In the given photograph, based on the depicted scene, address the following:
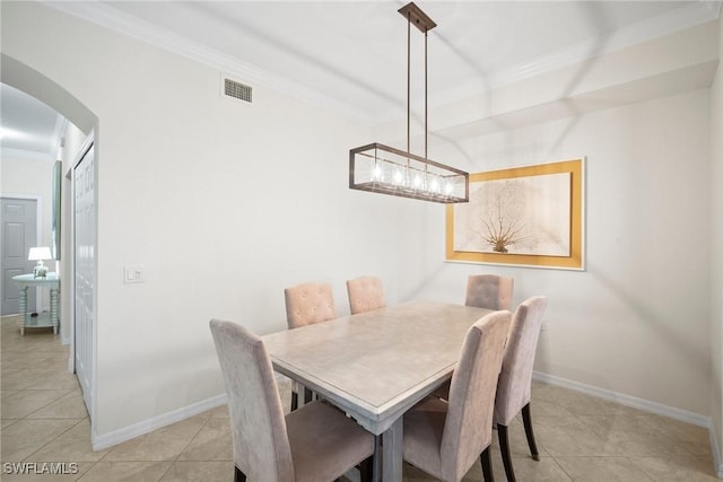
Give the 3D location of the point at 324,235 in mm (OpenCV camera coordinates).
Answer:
(-399, -61, 3475)

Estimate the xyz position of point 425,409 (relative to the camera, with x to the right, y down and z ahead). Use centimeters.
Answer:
(33, 87, 166)

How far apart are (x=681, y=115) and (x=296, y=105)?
317cm

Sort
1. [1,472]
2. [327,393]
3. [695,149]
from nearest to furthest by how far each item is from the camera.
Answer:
[327,393] < [1,472] < [695,149]

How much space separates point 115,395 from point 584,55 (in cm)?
415

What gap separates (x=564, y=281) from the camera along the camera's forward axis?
2.97m

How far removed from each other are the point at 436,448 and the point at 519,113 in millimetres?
2753

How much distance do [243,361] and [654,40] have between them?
3.20 metres

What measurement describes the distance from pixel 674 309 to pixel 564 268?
78 cm

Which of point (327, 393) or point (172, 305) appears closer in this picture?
point (327, 393)

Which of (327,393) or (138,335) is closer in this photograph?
(327,393)

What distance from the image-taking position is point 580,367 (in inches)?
113

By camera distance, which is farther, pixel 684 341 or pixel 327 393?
pixel 684 341

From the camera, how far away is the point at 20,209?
5.46 m

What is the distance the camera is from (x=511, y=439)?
2176 millimetres

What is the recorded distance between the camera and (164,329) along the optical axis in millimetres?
2324

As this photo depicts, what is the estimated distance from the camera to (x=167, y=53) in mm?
2330

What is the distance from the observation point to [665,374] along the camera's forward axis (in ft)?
8.07

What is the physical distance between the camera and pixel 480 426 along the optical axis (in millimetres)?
1453

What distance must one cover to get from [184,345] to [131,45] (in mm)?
2152

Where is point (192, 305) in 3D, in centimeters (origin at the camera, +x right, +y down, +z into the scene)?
(-130, 50, 247)

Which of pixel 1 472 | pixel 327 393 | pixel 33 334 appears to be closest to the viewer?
pixel 327 393

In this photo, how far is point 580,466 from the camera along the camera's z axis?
190 centimetres
